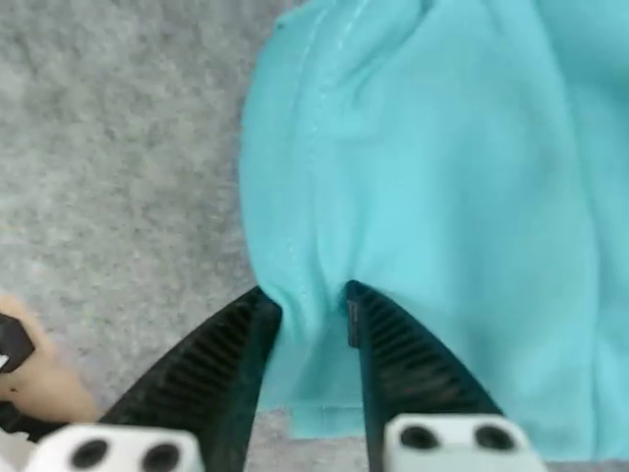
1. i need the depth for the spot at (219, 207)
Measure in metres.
0.108 metres
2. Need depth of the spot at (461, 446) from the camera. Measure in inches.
2.9 inches
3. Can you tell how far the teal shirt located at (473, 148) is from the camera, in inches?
3.9 inches
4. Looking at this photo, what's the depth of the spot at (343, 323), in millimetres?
122 millimetres
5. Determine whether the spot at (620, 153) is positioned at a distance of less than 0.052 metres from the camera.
No
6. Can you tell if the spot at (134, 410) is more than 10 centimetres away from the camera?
No
